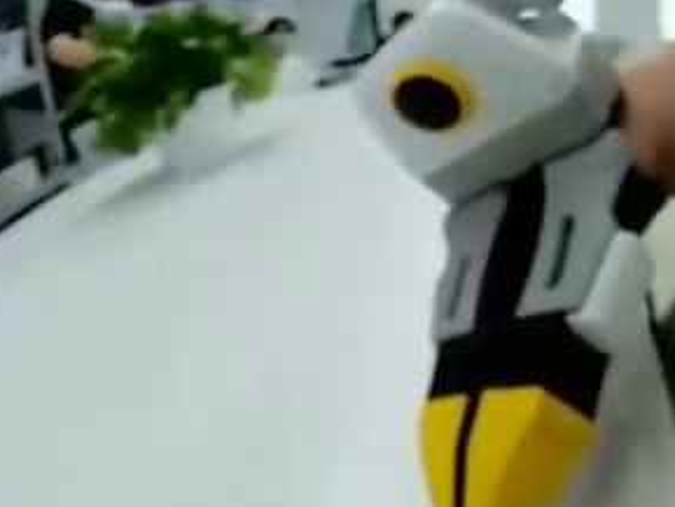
* **camera depth of point (479,57):** 13.5 centimeters
* **which farther point (393,276) vs the green plant at (162,66):** the green plant at (162,66)
* **far object point (655,445) vs point (529,330):** point (655,445)
* **point (316,206) distance from lens:** 47.2 centimeters
* **range to point (33,398):** 28.8 centimeters
* **direct distance point (655,445)–the green plant at (162,66):** 75.9 centimeters
* **distance point (316,206) to point (479,57):** 34.2 centimeters
